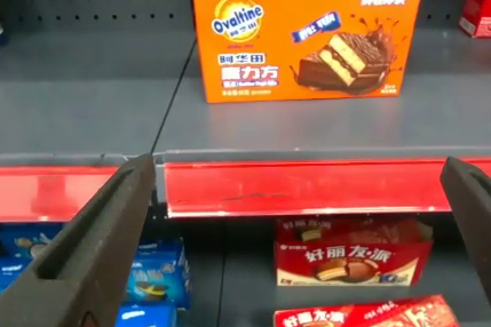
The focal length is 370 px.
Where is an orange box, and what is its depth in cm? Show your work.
Position in the image: (305, 34)
Endpoints: (198, 38), (411, 38)
Size in the image = 411 - 198 = 213 px
Real size ≈ 18.7 cm
Distance from the camera = focal length · real size / size in the image = 370 · 18.7 / 213 = 32.5 cm
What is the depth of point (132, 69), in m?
0.407
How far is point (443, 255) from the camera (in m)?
0.755
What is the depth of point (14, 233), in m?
0.599
